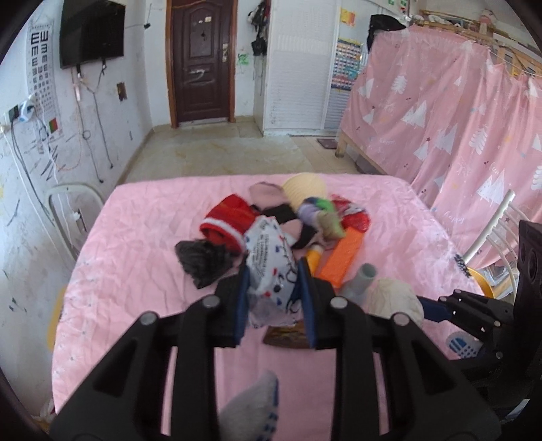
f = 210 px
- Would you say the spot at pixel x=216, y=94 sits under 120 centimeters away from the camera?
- no
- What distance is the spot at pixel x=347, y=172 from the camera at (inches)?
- 74.4 inches
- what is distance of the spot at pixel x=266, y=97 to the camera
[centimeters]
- 204.9 centimeters
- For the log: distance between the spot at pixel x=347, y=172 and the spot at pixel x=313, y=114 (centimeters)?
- 94.4 centimeters
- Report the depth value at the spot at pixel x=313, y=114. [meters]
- 2.308 meters
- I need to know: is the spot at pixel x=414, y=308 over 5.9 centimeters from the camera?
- yes
